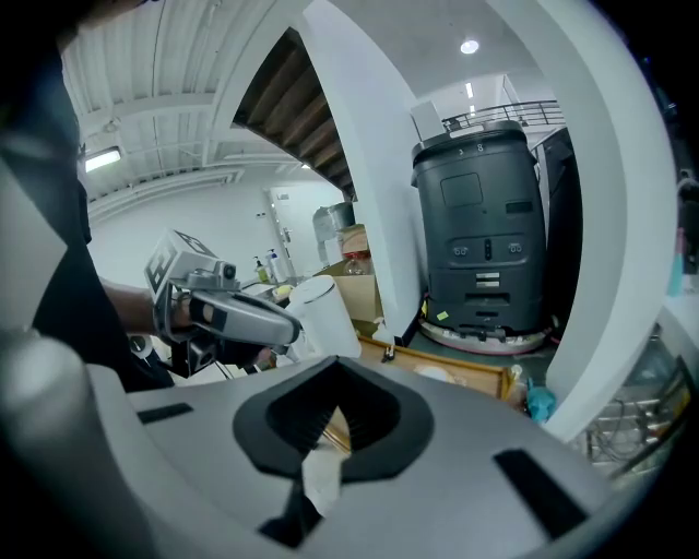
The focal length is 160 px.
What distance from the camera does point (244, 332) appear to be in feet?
0.397

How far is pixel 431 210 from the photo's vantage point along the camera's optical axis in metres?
0.657

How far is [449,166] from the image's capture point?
52.0cm

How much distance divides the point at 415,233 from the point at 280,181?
10.783 feet

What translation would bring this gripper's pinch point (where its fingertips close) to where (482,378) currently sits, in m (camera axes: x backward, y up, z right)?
(-0.167, -0.173, 0.327)

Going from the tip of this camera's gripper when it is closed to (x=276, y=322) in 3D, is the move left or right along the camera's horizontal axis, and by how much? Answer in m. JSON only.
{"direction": "left", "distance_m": 0.047}

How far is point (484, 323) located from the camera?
0.630 m

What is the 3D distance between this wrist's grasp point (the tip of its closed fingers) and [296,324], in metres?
0.054

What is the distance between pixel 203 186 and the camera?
210.5cm

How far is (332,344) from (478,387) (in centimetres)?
37.5

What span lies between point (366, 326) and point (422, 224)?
0.824 m

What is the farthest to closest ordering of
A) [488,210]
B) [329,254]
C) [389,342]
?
[329,254] > [389,342] > [488,210]

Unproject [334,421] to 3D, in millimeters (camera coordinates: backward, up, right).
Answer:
(-306, -326, -15)

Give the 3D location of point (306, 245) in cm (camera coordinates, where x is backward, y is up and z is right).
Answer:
(-356.6, 74.5, -77.1)

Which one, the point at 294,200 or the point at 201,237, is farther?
the point at 294,200

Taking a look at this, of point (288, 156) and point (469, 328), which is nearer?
point (469, 328)

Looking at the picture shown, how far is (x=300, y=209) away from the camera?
346.8cm

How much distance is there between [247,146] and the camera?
195.8 centimetres

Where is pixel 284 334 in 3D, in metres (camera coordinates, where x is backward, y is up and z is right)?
(-0.134, -0.048, -0.049)

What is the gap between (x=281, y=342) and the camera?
133mm

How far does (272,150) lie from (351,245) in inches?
95.98

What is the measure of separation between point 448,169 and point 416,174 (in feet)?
0.545

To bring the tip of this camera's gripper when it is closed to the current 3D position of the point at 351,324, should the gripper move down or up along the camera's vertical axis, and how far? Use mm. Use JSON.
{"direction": "down", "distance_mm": 87}

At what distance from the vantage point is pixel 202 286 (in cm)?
14.8

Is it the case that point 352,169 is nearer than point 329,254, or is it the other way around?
point 352,169

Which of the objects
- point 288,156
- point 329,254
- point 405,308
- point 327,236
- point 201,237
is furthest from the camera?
point 288,156

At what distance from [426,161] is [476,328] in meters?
0.808
